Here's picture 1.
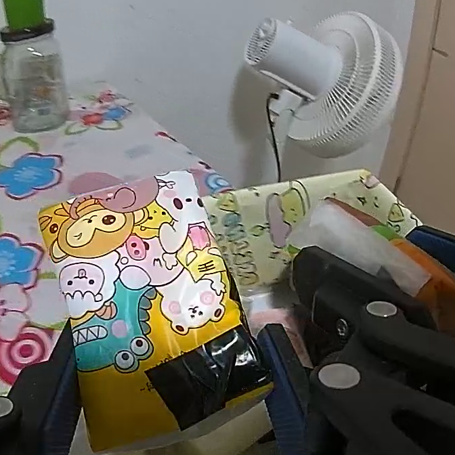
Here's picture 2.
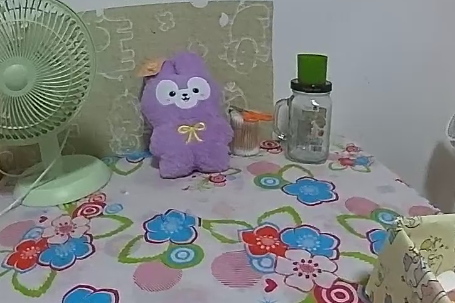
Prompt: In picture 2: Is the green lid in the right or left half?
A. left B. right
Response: B

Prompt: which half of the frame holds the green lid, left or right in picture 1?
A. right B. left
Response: B

